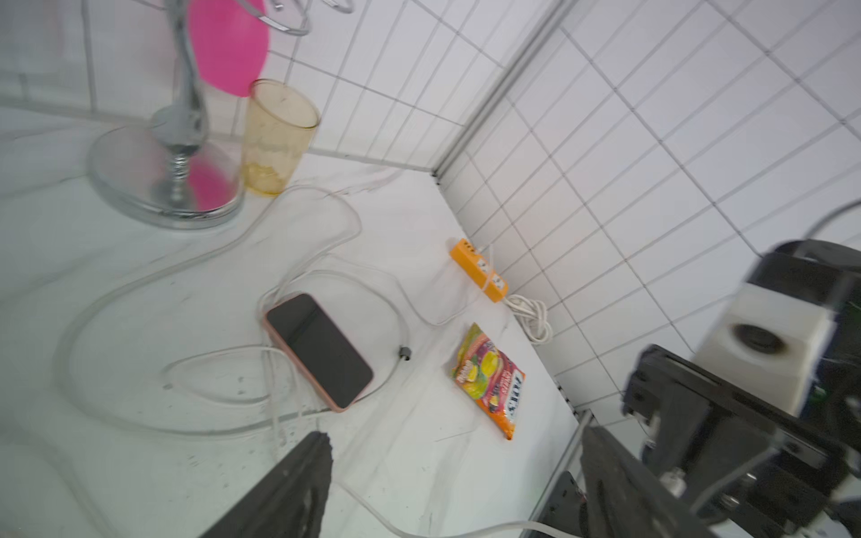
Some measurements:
Q1. the phone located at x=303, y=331 less than 200 millimetres from the end effector fingertips
A1. no

